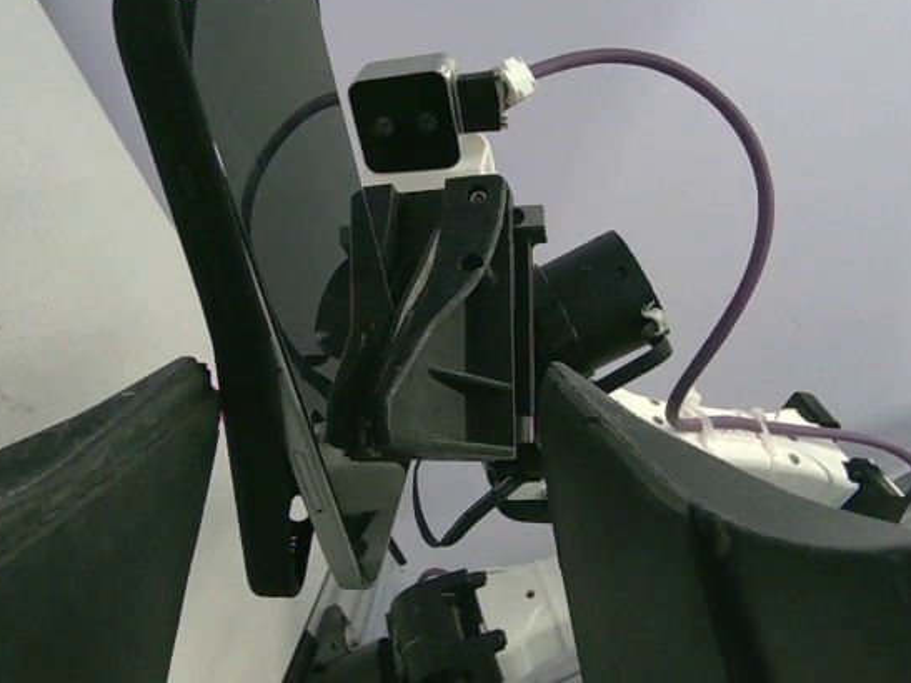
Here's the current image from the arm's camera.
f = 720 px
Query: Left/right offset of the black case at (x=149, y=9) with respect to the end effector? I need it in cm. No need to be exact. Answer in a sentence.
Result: For the fingers to line up with the black case at (x=149, y=9), the hand should shift 3 cm left.
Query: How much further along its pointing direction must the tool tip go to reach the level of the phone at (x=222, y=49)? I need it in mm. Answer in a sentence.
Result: The forward offset of the phone at (x=222, y=49) from the gripper's fingertips along the gripper's pointing direction is 30 mm.
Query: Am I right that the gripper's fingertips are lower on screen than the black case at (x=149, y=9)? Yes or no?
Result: Yes.
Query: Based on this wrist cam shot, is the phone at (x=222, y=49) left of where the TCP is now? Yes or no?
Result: Yes
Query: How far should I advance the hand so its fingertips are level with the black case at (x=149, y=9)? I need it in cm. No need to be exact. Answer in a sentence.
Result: The forward distance from the fingertips along the tool axis to the black case at (x=149, y=9) is 2 cm.
